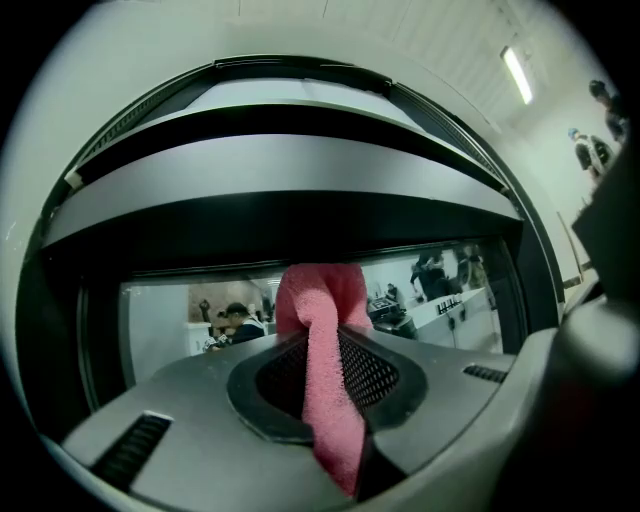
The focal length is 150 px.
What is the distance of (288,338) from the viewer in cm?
8.2

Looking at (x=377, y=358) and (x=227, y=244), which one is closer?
(x=377, y=358)

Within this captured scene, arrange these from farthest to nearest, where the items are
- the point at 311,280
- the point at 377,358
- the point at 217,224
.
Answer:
the point at 311,280, the point at 217,224, the point at 377,358

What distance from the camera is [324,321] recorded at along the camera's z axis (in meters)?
0.10

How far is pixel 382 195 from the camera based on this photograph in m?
0.08

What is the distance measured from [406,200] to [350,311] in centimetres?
8.7

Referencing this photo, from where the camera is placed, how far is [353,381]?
7.3 cm

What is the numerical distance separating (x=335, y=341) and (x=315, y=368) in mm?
22

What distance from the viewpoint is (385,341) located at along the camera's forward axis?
6.6 cm

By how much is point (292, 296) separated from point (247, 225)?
0.06m

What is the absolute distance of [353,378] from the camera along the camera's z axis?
7.4cm

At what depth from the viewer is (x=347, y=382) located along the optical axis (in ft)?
0.26

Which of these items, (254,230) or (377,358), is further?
(254,230)

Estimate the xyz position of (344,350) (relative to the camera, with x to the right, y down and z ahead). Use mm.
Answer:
(15, 60, 85)

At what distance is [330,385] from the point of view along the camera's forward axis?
3.04 inches

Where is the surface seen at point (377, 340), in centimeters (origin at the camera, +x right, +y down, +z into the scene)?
(2.9, 4.4, 6.9)

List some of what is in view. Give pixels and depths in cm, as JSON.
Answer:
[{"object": "cloth", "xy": [321, 310], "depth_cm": 9.8}]

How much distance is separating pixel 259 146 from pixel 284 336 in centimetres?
11.2
